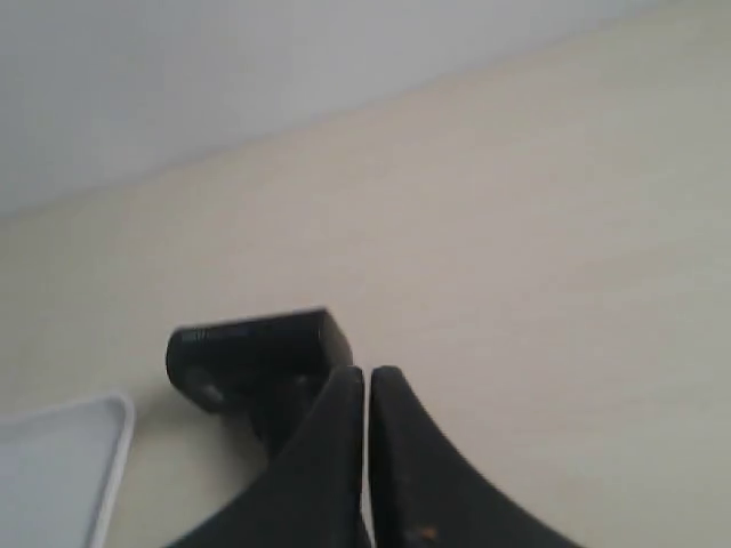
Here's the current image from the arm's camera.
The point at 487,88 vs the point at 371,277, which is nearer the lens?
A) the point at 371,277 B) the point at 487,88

A

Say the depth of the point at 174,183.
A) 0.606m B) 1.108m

A

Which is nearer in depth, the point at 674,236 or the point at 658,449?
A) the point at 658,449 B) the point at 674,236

A

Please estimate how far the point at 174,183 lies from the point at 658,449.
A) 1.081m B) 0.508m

B

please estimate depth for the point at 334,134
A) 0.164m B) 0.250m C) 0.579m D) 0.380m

C

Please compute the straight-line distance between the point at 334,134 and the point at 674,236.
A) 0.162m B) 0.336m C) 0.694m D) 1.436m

B

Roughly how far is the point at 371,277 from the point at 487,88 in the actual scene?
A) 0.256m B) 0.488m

A

